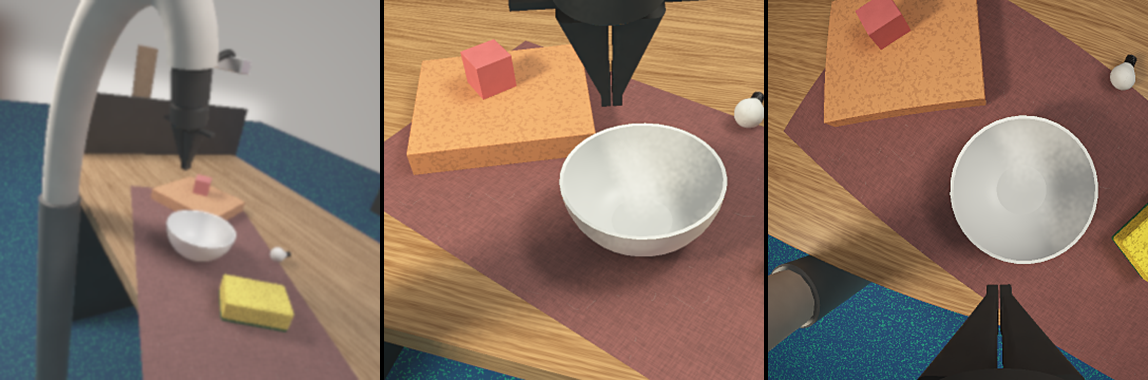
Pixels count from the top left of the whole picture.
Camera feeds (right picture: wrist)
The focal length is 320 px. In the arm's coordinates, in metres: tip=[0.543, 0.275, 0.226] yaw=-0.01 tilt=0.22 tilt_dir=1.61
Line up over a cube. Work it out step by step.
Cube: at (882, 22)
Where the gripper would land: (1000, 248)
Gap right in the image: about -0.121 m
Gap up in the image: about 0.236 m
Image right, in the arm's axes = (cos(yaw), sin(yaw)) = (cos(-0.01), sin(-0.01)) = (1.000, -0.010)
Image up, in the arm's axes = (-sin(yaw), cos(yaw)) = (0.010, 1.000)
Move = gap right * image right + gap up * image up = -0.121 * (1.000, -0.010) + 0.236 * (0.010, 1.000) = (-0.119, 0.237) m
Goal = tip + move = (0.543, 0.275) + (-0.119, 0.237) = (0.424, 0.512) m
Length of the move = sqrt((-0.119)^2 + 0.237^2) = 0.265 m
Lined up before moving (within 0.02 m)? 0.265 >= 0.02, so no
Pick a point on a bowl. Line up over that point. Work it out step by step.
Bowl: at (1024, 189)
Where the gripper would land: (1000, 248)
Gap right in the image: about 0.027 m
Gap up in the image: about 0.058 m
Image right, in the arm's axes = (cos(yaw), sin(yaw)) = (cos(-0.01), sin(-0.01)) = (1.000, -0.010)
Image up, in the arm's axes = (-sin(yaw), cos(yaw)) = (0.010, 1.000)
Move = gap right * image right + gap up * image up = 0.027 * (1.000, -0.010) + 0.058 * (0.010, 1.000) = (0.028, 0.058) m
Goal = tip + move = (0.543, 0.275) + (0.028, 0.058) = (0.571, 0.333) m
Length of the move = sqrt(0.028^2 + 0.058^2) = 0.064 m
Lined up before moving (within 0.02 m)? 0.064 >= 0.02, so no
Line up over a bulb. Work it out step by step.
Bulb: at (1124, 74)
Where the gripper would land: (1000, 248)
Gap right in the image: about 0.142 m
Gap up in the image: about 0.188 m
Image right, in the arm's axes = (cos(yaw), sin(yaw)) = (cos(-0.01), sin(-0.01)) = (1.000, -0.010)
Image up, in the arm's axes = (-sin(yaw), cos(yaw)) = (0.010, 1.000)
Move = gap right * image right + gap up * image up = 0.142 * (1.000, -0.010) + 0.188 * (0.010, 1.000) = (0.144, 0.187) m
Goal = tip + move = (0.543, 0.275) + (0.144, 0.187) = (0.687, 0.462) m
Length of the move = sqrt(0.144^2 + 0.187^2) = 0.236 m
Lined up before moving (within 0.02 m)? 0.236 >= 0.02, so no
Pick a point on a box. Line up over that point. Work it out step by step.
Box: at (905, 65)
Where the gripper would land: (1000, 248)
Gap right in the image: about -0.104 m
Gap up in the image: about 0.199 m
Image right, in the arm's axes = (cos(yaw), sin(yaw)) = (cos(-0.01), sin(-0.01)) = (1.000, -0.010)
Image up, in the arm's axes = (-sin(yaw), cos(yaw)) = (0.010, 1.000)
Move = gap right * image right + gap up * image up = -0.104 * (1.000, -0.010) + 0.199 * (0.010, 1.000) = (-0.102, 0.200) m
Goal = tip + move = (0.543, 0.275) + (-0.102, 0.200) = (0.441, 0.475) m
Length of the move = sqrt((-0.102)^2 + 0.200^2) = 0.225 m
Lined up before moving (within 0.02 m)? 0.225 >= 0.02, so no
